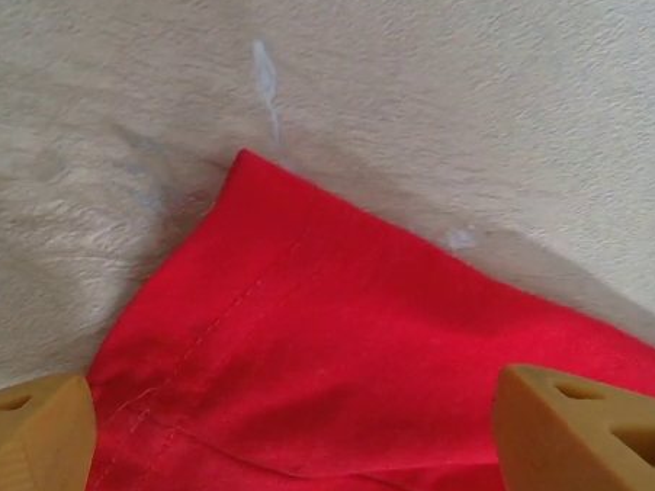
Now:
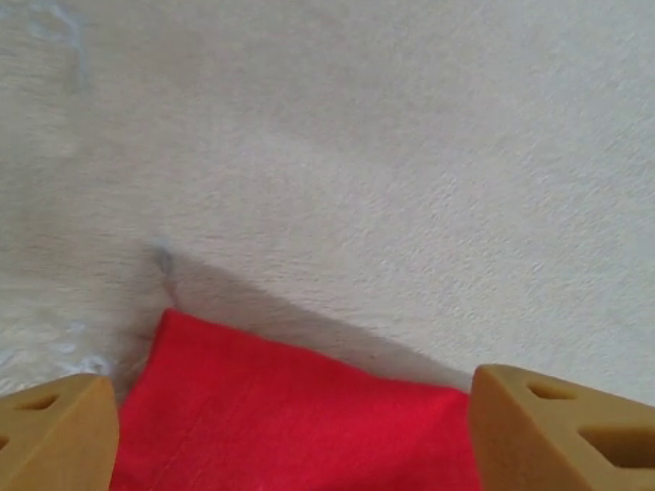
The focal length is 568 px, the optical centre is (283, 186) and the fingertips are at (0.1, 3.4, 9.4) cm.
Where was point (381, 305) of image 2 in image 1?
[508, 170]
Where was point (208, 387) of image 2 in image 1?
[276, 249]
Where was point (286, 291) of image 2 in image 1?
[403, 137]
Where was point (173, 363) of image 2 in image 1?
[239, 217]
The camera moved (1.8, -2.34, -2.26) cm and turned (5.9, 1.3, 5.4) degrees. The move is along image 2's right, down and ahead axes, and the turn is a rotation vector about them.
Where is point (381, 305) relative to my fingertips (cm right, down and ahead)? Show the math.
Same point in image 1: (508, 170)
Lens distortion: small
Corrected for the turn = (508, 170) rotated by (-5.9, -1.3, -5.4) degrees = (494, 208)
Shift in x = 494 - 381 = 113 px
Pixels from centre = 494 - 283 = 211 px
Depth = (focal length · move right - pixels from centre · move ahead) / shift = (568 · 1.8 - 211 · (-2.26)) / 113 = (1022.4 - (-476.86)) / 113 = 1499.26 / 113 = 13.3 cm
Right of the camera = (x - centre x) · depth / focal length = (381 - 283) · 13.3 / 568 = 2.3 cm
Down from the camera = (y - centre y) · depth / focal length = (305 - 186) · 13.3 / 568 = 2.8 cm
From the fingertips = (right, down, depth) - fingertips = (2.3, 2.8, 13.3) - (0.1, 3.4, 9.4) = (2.2, -0.6, 3.9) cm
Would the fingertips close on that exact spot? no
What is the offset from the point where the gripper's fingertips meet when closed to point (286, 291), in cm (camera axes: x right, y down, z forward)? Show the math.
Same point in image 1: (403, 137)
Lens distortion: small
Corrected for the turn = (403, 137) rotated by (-5.9, -1.3, -5.4) degrees = (387, 185)
Shift in y = 185 - 291 = -106 px
Pixels from centre = 185 - 186 = -1 px
Depth = (focal length · move down - pixels from centre · move ahead) / shift = (568 · (-2.34) - (-1) · (-2.26)) / (-106) = (-1329.12 - 2.26) / (-106) = -1331.38 / (-106) = 12.6 cm
Right of the camera = (x - centre x) · depth / focal length = (286 - 283) · 12.6 / 568 = 0.1 cm
Down from the camera = (y - centre y) · depth / focal length = (291 - 186) · 12.6 / 568 = 2.3 cm
From the fingertips = (right, down, depth) - fingertips = (0.1, 2.3, 12.6) - (0.1, 3.4, 9.4) = (0.0, -1.1, 3.2) cm
Would the fingertips close on that exact spot? no
